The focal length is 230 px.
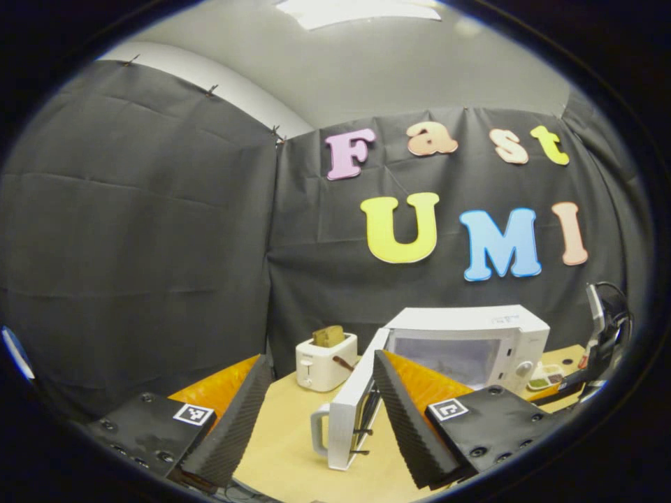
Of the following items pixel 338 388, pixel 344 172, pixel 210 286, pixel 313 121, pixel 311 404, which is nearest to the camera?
pixel 311 404

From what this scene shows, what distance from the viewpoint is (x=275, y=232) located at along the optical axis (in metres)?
1.12

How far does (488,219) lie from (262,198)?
3.596 ft

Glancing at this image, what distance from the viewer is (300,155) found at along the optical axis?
4.113 ft

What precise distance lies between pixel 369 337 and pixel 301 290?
15.72 inches

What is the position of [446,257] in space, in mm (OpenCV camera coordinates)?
(444, 25, 818)

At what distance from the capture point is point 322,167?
1.18 metres

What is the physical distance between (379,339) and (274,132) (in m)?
1.52

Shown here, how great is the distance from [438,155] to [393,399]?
1112 mm

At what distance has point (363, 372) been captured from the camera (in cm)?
29.8

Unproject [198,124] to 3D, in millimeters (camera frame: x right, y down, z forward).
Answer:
(-651, -717, 771)

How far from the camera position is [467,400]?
2.40 inches

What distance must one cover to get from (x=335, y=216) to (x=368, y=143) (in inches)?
21.03

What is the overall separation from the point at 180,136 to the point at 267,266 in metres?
0.85

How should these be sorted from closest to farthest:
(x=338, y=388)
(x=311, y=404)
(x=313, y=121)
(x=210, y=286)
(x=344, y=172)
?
(x=311, y=404) < (x=338, y=388) < (x=210, y=286) < (x=344, y=172) < (x=313, y=121)

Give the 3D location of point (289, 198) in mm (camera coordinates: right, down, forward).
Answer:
(-248, -327, 1163)

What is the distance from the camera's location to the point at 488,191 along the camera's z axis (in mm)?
761

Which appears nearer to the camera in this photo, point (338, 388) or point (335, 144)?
point (338, 388)

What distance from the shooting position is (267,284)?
106.3 centimetres

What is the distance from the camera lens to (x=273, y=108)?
2.11 m

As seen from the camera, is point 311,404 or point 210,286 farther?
point 210,286

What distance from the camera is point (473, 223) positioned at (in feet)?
2.56

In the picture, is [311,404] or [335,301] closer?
[311,404]
